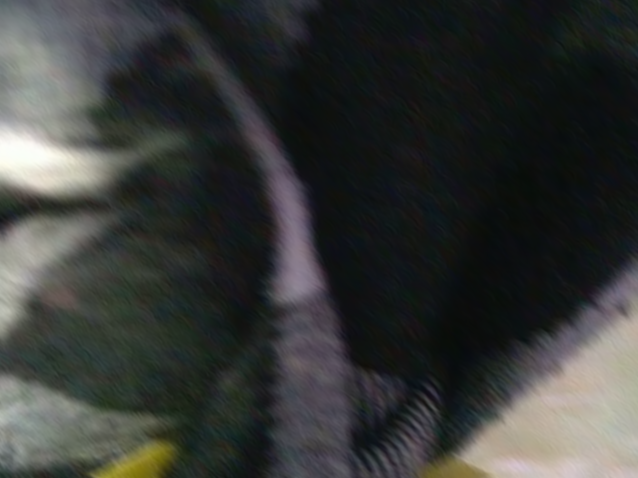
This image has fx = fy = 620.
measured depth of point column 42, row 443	13.4 cm
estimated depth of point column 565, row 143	15.8 cm
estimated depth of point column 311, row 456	7.6 cm
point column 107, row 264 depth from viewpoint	13.0 cm
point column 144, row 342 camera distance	13.4 cm
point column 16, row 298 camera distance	12.5 cm
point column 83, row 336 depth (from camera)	13.1 cm
